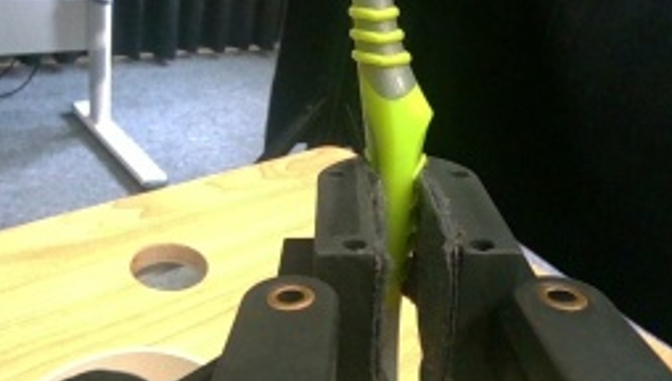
pixel (588, 183) range from camera:
117 centimeters
toothbrush in view:
Yes
